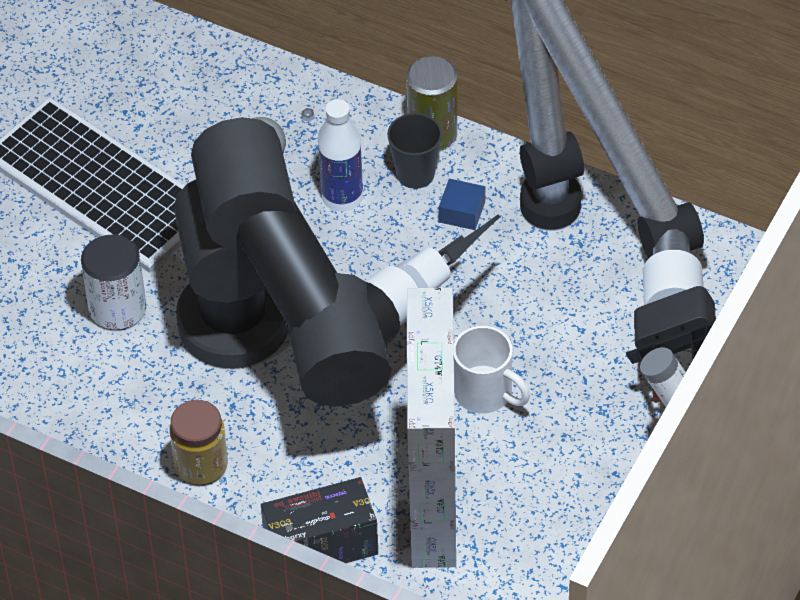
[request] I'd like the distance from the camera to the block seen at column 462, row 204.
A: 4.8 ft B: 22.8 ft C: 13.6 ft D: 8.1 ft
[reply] C: 13.6 ft
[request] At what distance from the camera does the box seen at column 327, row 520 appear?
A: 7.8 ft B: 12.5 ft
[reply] B: 12.5 ft
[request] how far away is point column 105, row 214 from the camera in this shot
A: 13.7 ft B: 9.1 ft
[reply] A: 13.7 ft
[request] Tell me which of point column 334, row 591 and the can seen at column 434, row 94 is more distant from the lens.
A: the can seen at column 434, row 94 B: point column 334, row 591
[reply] A: the can seen at column 434, row 94
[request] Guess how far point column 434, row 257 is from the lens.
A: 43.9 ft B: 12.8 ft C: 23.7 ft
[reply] B: 12.8 ft
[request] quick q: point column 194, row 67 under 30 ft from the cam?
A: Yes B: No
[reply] A: Yes
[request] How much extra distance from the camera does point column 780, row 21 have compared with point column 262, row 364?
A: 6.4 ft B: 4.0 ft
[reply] B: 4.0 ft
